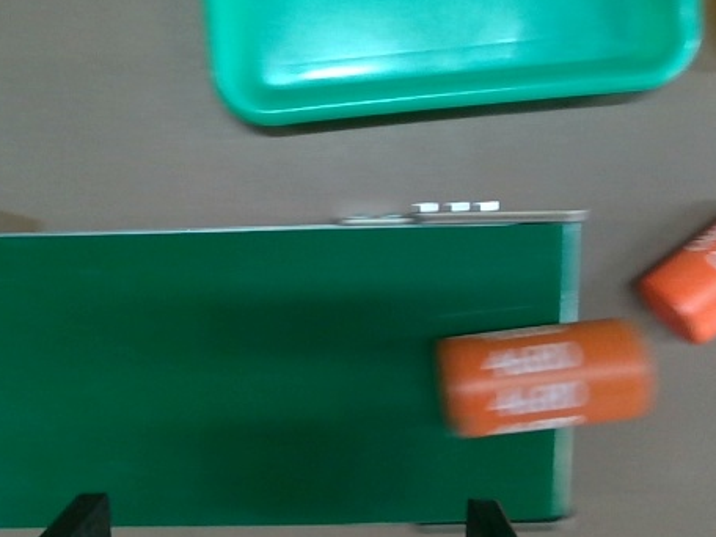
> Depth of point [393, 165] from the viewer? Round it. Tell me briefly.
14 inches from the camera.
> Point [713, 134] and point [471, 101]: distance? Round it. Tell me briefly.
Looks like 6 inches.
> So which is further, point [317, 355] or point [551, 138]? Answer in a sentence.
Point [551, 138] is the more distant one.
> Estimate how far from the lens point [471, 101] is. Round it. Answer in a sentence.
It's about 13 inches away.
> Of point [553, 280] and point [713, 134], which one is farther from the camera? Answer in a sentence.
It's point [713, 134].
> What's the camera depth reading for point [675, 446]? Round it. Tell me briefly.
Approximately 15 inches.
> what's the real distance point [551, 138] to point [553, 280]
Round it. Tell me briefly.
Straight line: 4 inches.
